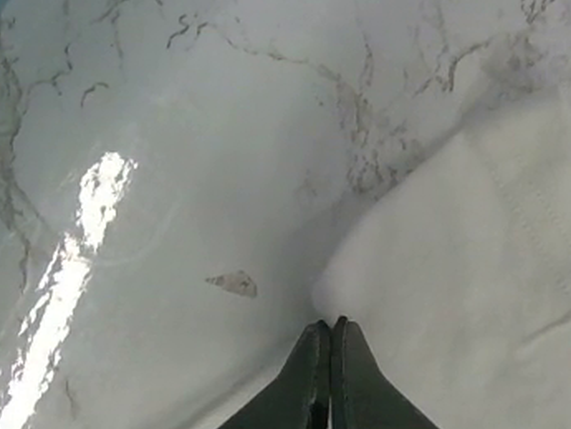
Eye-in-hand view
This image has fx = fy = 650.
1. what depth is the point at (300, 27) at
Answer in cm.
The depth is 14.0 centimeters.
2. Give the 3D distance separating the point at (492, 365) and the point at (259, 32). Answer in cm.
Around 9.5 centimeters.
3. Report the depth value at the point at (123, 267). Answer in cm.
Maybe 14.8 centimeters.
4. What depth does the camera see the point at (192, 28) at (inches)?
5.5 inches or so.
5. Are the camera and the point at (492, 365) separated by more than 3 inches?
Yes.
